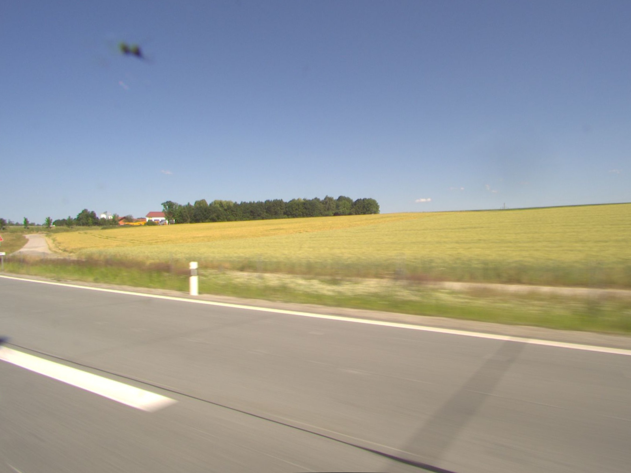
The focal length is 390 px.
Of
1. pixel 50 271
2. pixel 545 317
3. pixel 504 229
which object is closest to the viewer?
pixel 545 317

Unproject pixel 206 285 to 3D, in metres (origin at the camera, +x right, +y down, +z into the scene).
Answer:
(-4.18, 1.81, 15.15)

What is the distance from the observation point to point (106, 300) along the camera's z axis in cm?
1146

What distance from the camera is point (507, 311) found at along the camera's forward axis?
875 centimetres

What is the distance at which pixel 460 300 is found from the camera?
31.9 feet

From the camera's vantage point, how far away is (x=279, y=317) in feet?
27.2

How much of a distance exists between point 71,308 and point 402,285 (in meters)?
8.54

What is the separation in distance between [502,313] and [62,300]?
38.9ft

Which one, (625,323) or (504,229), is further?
(504,229)

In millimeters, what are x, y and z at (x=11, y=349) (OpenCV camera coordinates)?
(-4757, 1710, 6370)

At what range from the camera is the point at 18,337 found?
687cm

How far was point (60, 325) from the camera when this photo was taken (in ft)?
25.7

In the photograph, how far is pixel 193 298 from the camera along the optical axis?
1155 cm

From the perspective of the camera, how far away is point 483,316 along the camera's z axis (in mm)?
8773

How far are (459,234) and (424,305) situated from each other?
4540 cm

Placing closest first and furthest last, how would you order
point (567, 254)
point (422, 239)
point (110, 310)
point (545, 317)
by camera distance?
point (545, 317), point (110, 310), point (567, 254), point (422, 239)

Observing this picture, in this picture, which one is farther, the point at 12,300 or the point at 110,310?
the point at 12,300

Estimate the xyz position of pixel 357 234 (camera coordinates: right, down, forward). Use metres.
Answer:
(7.03, -0.27, 63.01)

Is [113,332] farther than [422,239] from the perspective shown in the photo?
No

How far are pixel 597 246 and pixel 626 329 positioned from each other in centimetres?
2512

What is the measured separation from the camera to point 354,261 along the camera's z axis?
88.4 ft

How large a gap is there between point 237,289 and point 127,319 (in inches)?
232

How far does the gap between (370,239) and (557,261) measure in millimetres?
31034
